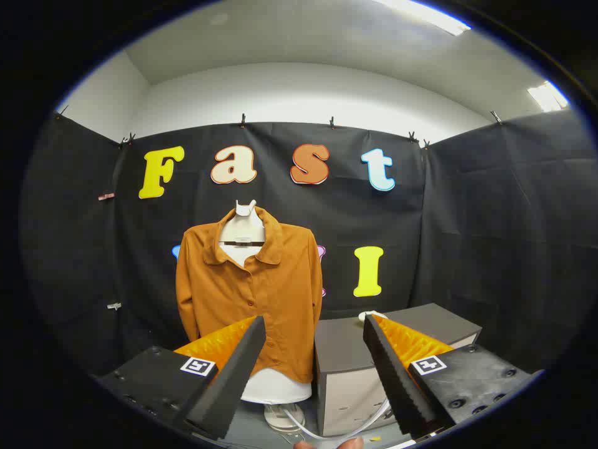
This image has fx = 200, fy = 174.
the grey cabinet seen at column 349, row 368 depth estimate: 36.1 cm
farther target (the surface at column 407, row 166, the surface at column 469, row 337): the surface at column 407, row 166
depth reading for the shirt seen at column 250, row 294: 51.5 cm
